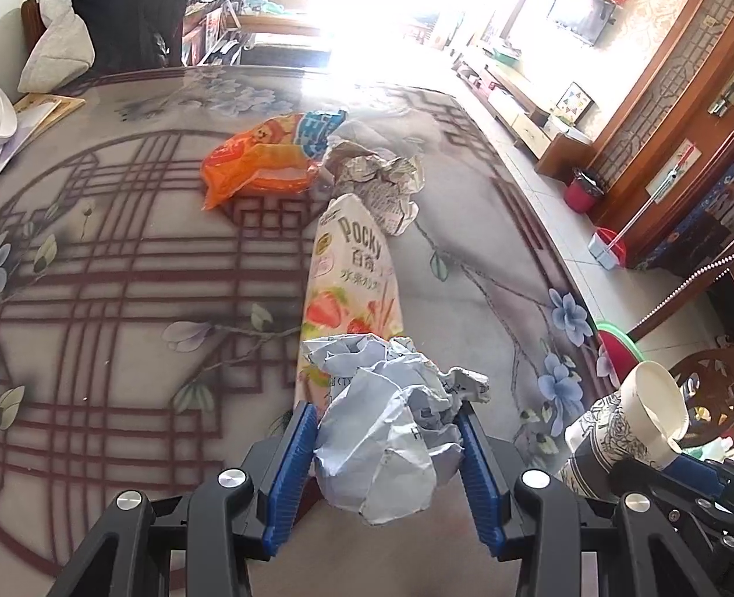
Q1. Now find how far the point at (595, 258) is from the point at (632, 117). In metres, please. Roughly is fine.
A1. 1.1 m.

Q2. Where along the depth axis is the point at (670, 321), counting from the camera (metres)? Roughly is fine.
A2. 1.8 m.

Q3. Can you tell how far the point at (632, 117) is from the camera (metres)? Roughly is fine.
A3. 1.7 m.

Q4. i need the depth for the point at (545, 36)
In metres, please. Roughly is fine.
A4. 2.3 m.

